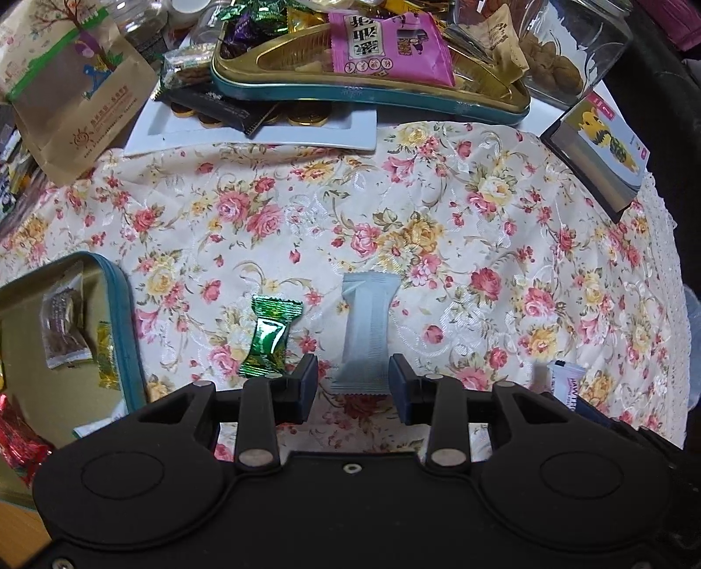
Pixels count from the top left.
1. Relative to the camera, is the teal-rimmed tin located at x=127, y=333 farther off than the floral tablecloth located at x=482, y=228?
No.
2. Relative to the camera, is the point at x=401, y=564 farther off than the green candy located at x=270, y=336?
No.
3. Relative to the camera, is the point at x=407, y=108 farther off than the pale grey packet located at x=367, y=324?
Yes.
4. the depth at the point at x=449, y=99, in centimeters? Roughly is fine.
24 centimeters.
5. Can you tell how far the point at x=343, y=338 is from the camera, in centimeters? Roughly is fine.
22 centimeters.
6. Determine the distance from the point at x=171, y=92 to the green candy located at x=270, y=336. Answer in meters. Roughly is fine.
0.25 meters.
